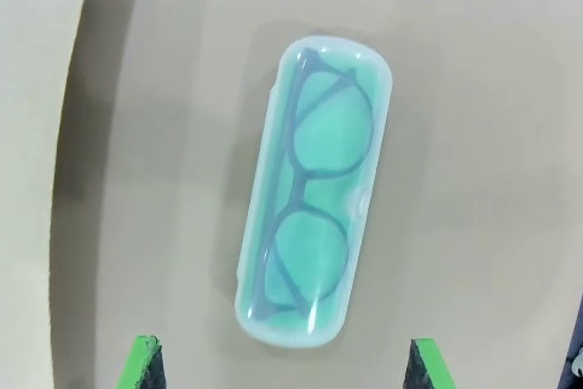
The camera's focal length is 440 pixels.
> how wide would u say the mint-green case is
62 millimetres
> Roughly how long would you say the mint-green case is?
168 millimetres
